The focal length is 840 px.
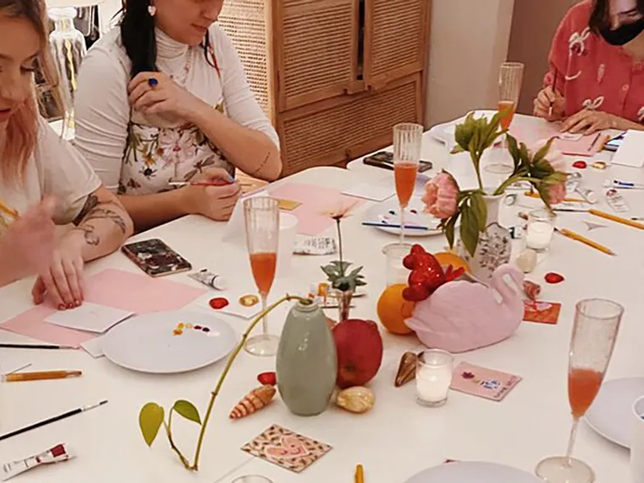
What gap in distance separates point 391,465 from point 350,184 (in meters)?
1.17

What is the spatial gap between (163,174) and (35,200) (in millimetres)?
418

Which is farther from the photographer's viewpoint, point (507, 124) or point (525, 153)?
point (507, 124)

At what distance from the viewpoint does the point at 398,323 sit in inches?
55.5

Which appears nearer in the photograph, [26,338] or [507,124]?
[26,338]

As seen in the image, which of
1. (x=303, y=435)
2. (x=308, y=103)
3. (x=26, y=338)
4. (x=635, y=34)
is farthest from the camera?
(x=308, y=103)

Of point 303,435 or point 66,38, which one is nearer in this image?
point 303,435

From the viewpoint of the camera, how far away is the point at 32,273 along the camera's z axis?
1455mm

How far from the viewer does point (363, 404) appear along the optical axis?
3.94 feet

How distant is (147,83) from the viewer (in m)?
2.03

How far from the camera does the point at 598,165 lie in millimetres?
2329

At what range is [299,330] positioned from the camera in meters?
1.17

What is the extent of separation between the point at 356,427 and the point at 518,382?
284 millimetres

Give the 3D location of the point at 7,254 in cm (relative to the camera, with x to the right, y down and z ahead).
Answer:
(-51, 2, 136)

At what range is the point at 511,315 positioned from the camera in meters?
1.40

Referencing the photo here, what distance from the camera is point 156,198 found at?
202cm

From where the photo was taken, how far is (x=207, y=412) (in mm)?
1134

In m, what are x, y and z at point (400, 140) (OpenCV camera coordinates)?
(0.16, -0.21, 1.74)

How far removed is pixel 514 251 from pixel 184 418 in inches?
34.6

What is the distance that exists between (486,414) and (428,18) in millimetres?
3447

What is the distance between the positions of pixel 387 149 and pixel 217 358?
128cm

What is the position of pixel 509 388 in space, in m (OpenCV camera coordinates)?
(0.28, 0.22, 1.28)

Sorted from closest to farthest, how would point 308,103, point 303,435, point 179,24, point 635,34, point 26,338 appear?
point 303,435
point 26,338
point 179,24
point 635,34
point 308,103
